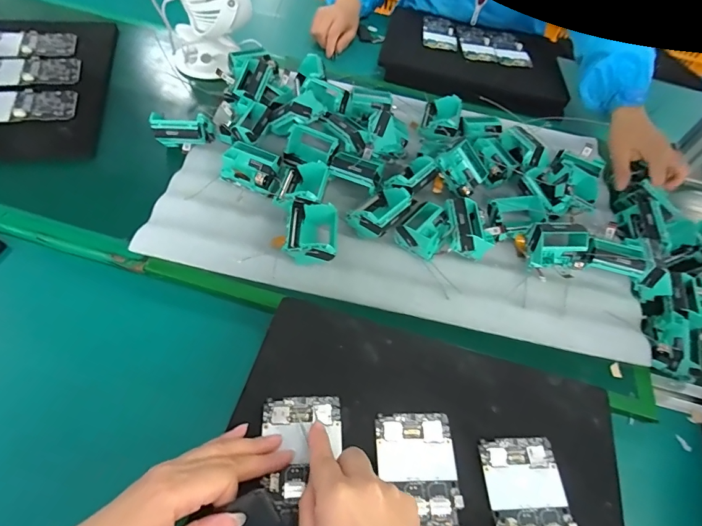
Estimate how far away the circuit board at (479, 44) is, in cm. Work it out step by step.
Edge pixels: (456, 27), (496, 61)
Real span: about 10.4 cm
Span in the image = sqrt((496 - 456)^2 + (61 - 27)^2) = 52 px
Focal length: about 400 px
Depth = focal length * real span / span in the image = 400 * 10.4 / 52 = 80.0 cm
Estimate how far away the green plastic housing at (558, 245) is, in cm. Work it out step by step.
Edge pixels: (527, 245), (589, 245)
Real span: about 8.2 cm
Span in the image = 589 - 527 = 62 px
Depth = focal length * real span / span in the image = 400 * 8.2 / 62 = 52.9 cm
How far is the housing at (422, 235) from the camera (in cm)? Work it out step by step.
Edge pixels: (439, 205), (411, 253)
Real span: about 7.0 cm
Span in the image = sqrt((439 - 411)^2 + (253 - 205)^2) = 56 px
Depth = focal length * real span / span in the image = 400 * 7.0 / 56 = 50.0 cm
